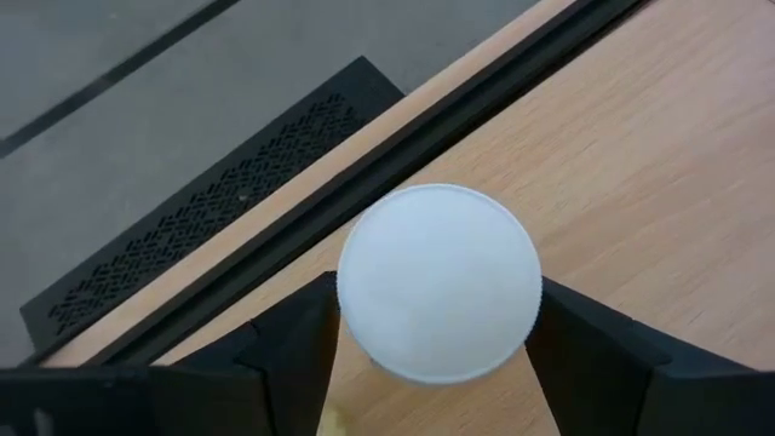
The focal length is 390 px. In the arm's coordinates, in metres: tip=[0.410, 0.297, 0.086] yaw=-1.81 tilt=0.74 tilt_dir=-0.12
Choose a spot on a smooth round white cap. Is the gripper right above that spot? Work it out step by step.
Smooth round white cap: pixel (438, 282)
Spot straight below the gripper: (427, 290)
Offset right in the image ≈ 0.003 m
Offset up in the image ≈ -0.004 m
Image right, in the arm's axes = (cos(yaw), sin(yaw)) = (cos(-1.81), sin(-1.81)) = (-0.237, -0.972)
Image up, in the arm's axes = (-sin(yaw), cos(yaw)) = (0.972, -0.237)
Move = offset right * image right + offset up * image up = 0.003 * (-0.237, -0.972) + (-0.004) * (0.972, -0.237) = (-0.005, -0.002) m
Target = tip + move = (0.410, 0.297) + (-0.005, -0.002) = (0.405, 0.295) m
Distance to move = sqrt((-0.005)^2 + (-0.002)^2) = 0.005 m
Lined up (within 0.02 m)? 0.005 < 0.02, so yes
